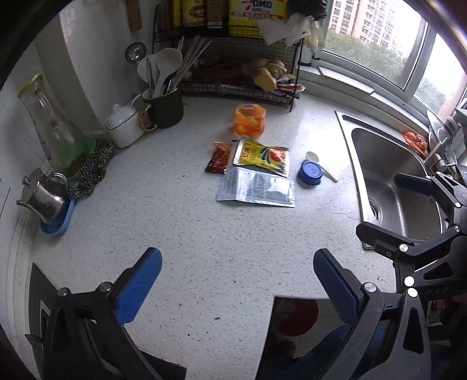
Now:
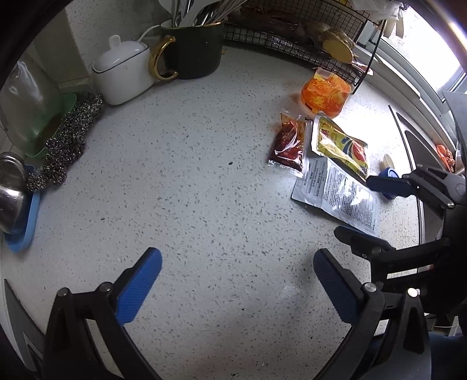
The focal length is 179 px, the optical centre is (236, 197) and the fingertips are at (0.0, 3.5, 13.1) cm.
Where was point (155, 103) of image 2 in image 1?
[145, 145]
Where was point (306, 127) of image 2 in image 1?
[232, 148]
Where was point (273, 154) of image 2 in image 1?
[207, 168]
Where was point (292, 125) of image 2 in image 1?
[221, 148]
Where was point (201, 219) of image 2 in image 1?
[166, 204]
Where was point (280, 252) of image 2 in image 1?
[208, 220]
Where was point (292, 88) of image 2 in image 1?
[231, 121]
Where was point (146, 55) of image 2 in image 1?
[136, 117]
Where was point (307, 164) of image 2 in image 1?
[228, 172]
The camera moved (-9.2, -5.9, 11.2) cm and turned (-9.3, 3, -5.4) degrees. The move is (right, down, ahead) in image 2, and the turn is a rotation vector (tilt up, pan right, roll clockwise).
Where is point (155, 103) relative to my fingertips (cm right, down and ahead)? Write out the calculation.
In image 1: (145, 145)
Lens distortion: too large to triangulate
Depth by eye ≈ 18.2 cm
Right of the camera ≈ -10.0 cm
Down from the camera ≈ -11.6 cm
Offset = (right, down, depth) - fingertips = (-10.0, -11.6, 18.2) - (0.0, 3.5, 13.1) = (-10.0, -15.1, 5.1) cm
If I closed now, would that point be between the fingertips? no
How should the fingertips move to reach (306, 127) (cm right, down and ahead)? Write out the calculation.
In image 1: (232, 148)
Lens distortion: too large to triangulate
Depth by eye ≈ 18.4 cm
Right of the camera ≈ 8.0 cm
Down from the camera ≈ -8.0 cm
Offset = (right, down, depth) - fingertips = (8.0, -8.0, 18.4) - (0.0, 3.5, 13.1) = (8.0, -11.5, 5.3) cm
If I closed now, would that point be between the fingertips? no
